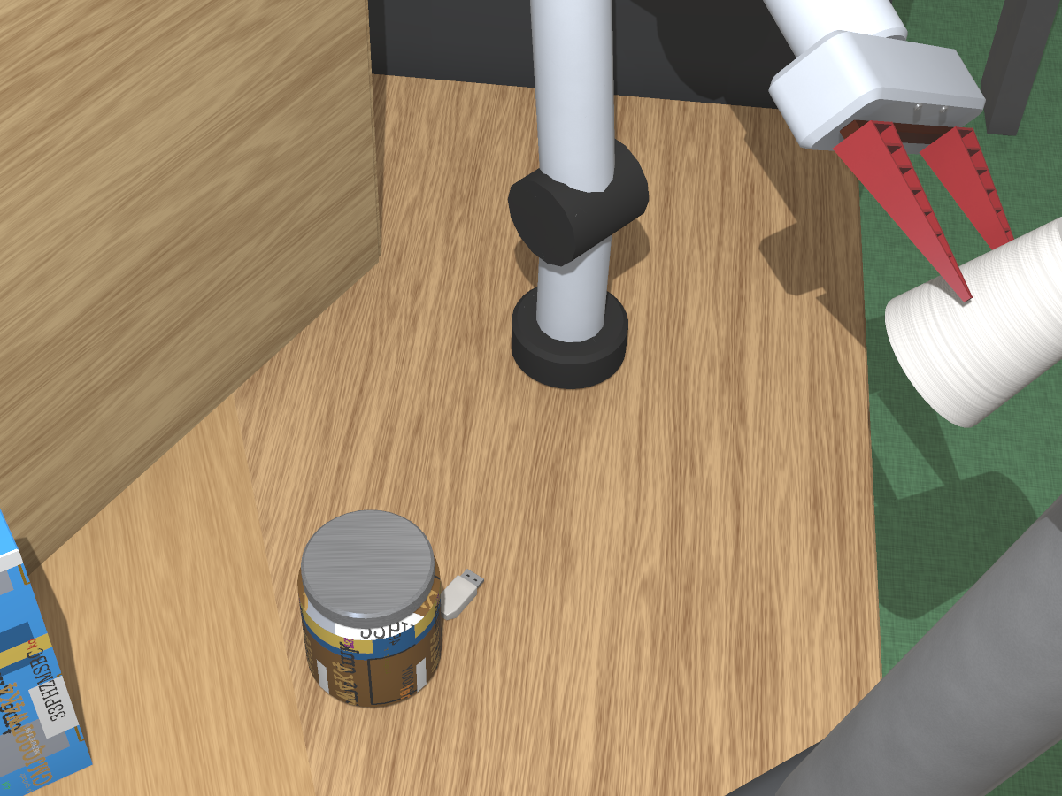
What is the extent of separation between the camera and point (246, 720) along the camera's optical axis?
1.030 metres

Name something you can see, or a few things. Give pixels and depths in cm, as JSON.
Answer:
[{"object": "plug", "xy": [459, 594], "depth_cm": 108.5}]

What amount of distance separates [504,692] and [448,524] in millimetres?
138

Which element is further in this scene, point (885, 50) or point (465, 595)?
point (465, 595)

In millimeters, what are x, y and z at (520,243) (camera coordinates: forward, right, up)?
(1320, -8, 123)

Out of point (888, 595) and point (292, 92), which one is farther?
point (888, 595)

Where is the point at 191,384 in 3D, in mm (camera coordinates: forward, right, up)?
(1155, -237, 10)

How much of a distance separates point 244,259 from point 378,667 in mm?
312

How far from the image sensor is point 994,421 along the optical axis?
7.225 feet

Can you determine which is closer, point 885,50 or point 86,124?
point 885,50

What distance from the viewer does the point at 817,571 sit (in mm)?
1118

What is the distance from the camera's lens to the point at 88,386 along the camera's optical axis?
105.5 centimetres

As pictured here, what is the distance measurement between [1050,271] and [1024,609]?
35.8 centimetres

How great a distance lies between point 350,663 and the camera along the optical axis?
997 mm

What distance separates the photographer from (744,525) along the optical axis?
3.745 ft

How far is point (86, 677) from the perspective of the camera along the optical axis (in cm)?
104.6

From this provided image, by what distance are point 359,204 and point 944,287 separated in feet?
1.661

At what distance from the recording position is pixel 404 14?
4.655 feet
